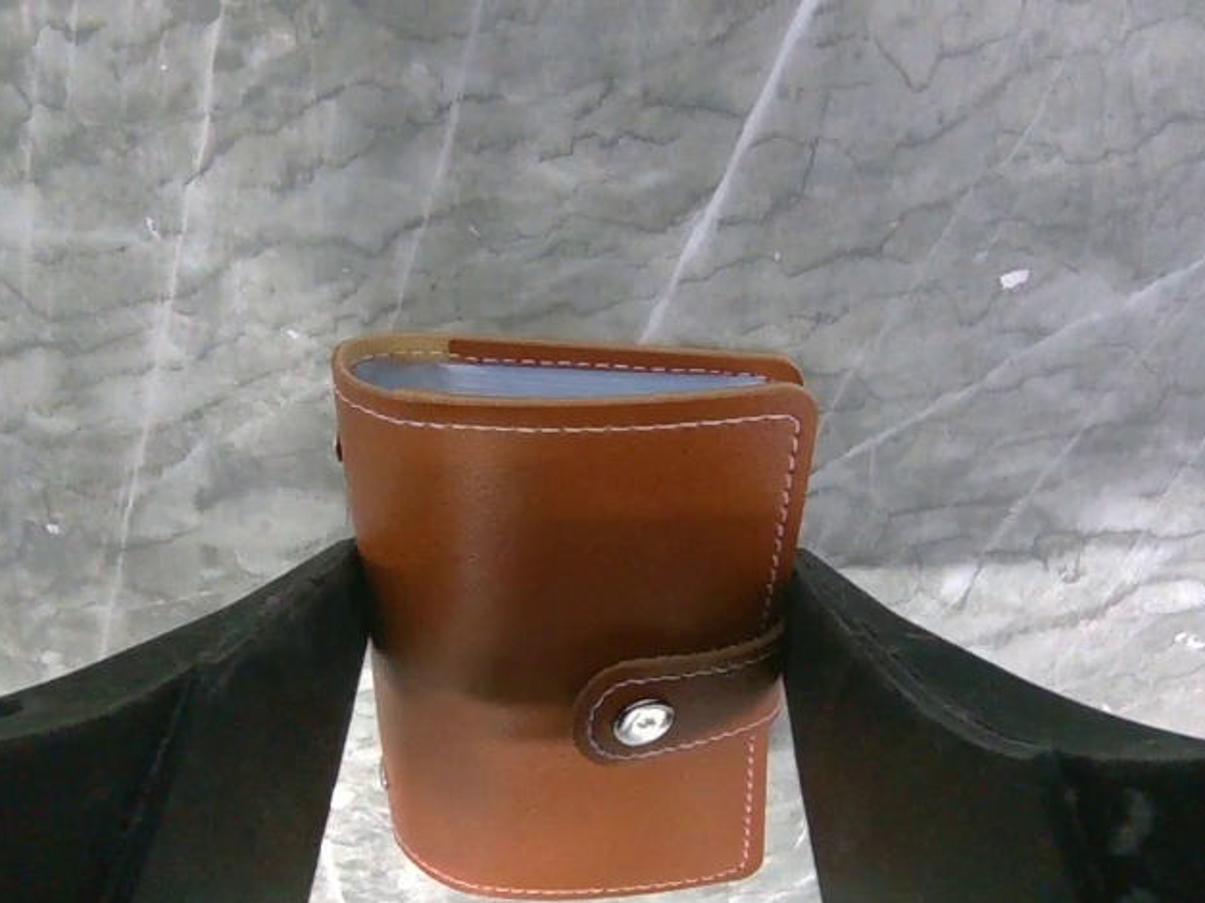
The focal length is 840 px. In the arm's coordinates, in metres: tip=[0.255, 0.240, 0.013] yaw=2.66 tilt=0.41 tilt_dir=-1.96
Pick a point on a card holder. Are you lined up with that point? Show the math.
Card holder: pixel (579, 471)
Spot straight below the gripper: (571, 561)
Offset right in the picture ≈ 0.003 m
Offset up in the picture ≈ 0.029 m
Picture right, in the arm's axes = (cos(yaw), sin(yaw)) = (cos(2.66), sin(2.66)) = (-0.886, 0.463)
Picture up, in the arm's axes = (-sin(yaw), cos(yaw)) = (-0.463, -0.886)
Move = offset right × picture right + offset up × picture up = 0.003 × (-0.886, 0.463) + 0.029 × (-0.463, -0.886) = (-0.016, -0.024) m
Goal = tip + move = (0.255, 0.240) + (-0.016, -0.024) = (0.239, 0.216) m
Distance to move = √((-0.016)² + (-0.024)²) = 0.029 m
Lined up (within 0.02 m)? 0.029 ≥ 0.02, so no
